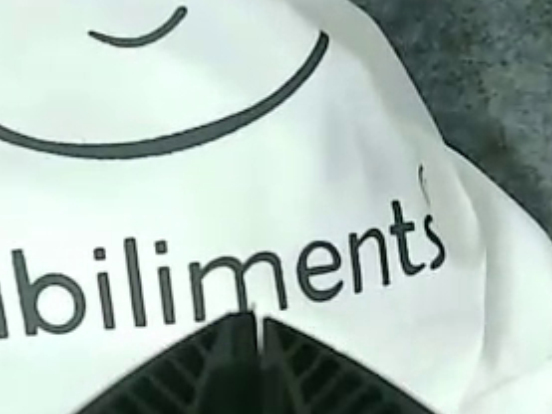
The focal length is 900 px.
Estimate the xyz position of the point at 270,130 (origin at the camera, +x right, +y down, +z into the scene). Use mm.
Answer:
(-1, -16, 189)

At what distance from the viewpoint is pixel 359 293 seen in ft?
0.65

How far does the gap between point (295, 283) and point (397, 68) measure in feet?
0.27

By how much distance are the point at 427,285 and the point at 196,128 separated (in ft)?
0.22

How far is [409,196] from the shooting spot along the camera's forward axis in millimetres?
208

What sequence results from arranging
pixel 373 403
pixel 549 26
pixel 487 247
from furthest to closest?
1. pixel 549 26
2. pixel 487 247
3. pixel 373 403

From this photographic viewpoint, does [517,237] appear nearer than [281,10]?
No

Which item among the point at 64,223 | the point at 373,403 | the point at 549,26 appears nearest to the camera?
the point at 373,403

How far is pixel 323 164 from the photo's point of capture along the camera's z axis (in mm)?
193

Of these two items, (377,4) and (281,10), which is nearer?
(281,10)

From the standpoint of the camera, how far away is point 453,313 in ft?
0.72

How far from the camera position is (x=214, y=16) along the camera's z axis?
0.621 ft

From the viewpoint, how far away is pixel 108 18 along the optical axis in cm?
18.6

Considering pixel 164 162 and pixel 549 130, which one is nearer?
pixel 164 162

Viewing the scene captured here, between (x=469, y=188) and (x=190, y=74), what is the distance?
86 millimetres

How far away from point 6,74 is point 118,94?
2.2 centimetres

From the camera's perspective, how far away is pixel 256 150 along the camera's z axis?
7.37 inches

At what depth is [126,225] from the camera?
0.18m

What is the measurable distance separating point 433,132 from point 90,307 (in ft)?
0.35

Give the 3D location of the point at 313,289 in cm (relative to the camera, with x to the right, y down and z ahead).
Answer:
(0.8, 1.7, 19.0)

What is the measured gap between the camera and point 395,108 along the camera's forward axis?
0.21 metres

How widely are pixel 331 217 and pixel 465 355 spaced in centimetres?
6.1

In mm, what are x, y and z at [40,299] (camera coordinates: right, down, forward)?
(-47, 18, 182)
